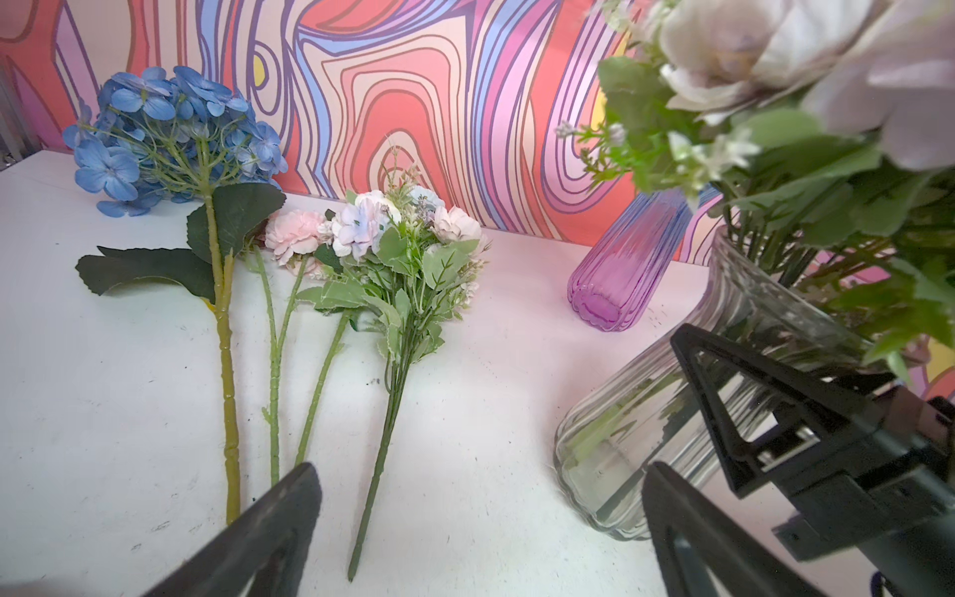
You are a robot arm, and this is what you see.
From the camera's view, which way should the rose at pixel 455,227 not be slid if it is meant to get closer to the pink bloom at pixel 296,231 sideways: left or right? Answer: right
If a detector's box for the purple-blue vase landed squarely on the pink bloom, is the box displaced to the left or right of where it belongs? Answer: left
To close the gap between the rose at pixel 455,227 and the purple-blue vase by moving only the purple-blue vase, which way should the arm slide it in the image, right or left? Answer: left
